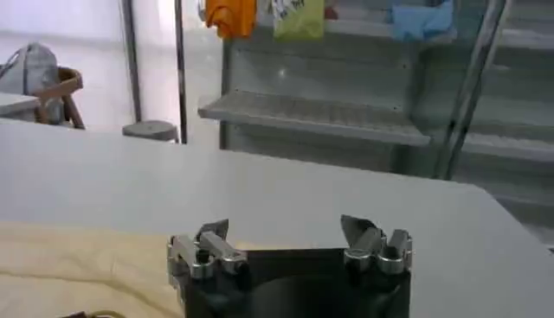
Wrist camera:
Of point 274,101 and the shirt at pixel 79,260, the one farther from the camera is point 274,101.
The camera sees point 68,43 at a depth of 6ft.
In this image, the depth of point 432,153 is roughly 4ft.
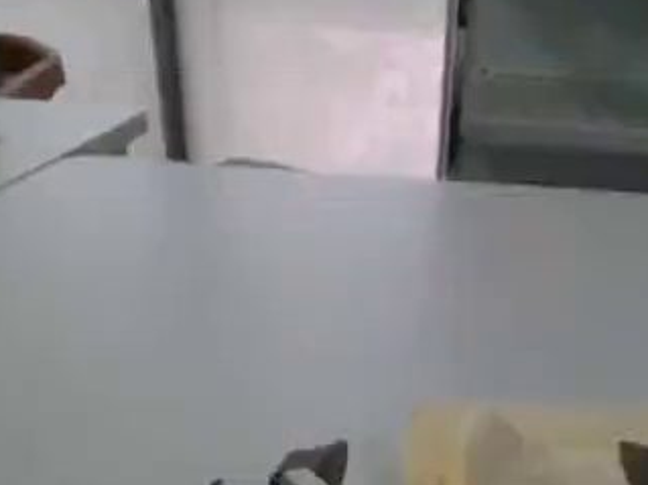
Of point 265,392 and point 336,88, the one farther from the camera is point 336,88.
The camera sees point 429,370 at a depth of 1ft.
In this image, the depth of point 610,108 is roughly 4ft.
